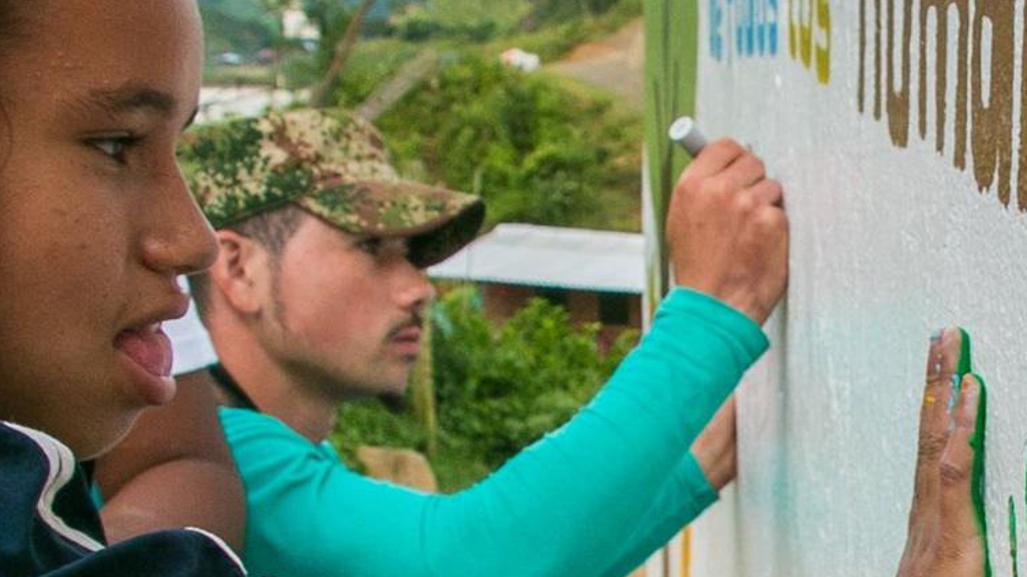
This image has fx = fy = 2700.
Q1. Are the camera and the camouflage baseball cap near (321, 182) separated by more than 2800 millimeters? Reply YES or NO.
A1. NO.

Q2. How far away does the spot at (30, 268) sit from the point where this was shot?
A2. Depth: 1089 millimeters.

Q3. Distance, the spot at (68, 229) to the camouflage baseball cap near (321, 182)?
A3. Close to 940 millimeters.

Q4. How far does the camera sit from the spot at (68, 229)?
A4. Maybe 1093 millimeters.

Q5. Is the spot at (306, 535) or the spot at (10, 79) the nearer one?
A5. The spot at (10, 79), I think.

